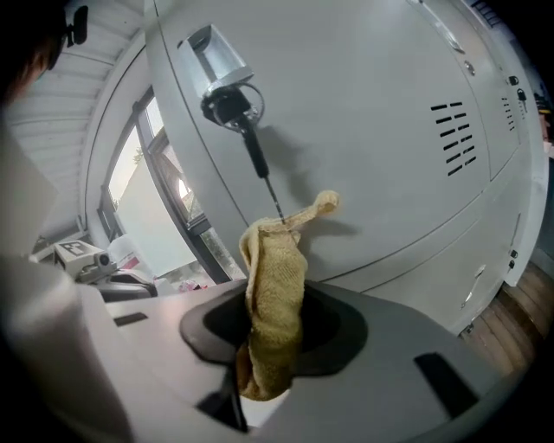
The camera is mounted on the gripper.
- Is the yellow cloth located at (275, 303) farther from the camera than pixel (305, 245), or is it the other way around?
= pixel (305, 245)
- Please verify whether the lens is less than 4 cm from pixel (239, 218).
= No
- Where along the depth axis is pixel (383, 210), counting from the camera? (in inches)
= 3.1
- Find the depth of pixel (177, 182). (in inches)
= 41.4
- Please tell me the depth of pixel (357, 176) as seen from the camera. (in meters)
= 0.076
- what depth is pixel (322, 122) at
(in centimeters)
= 6.9
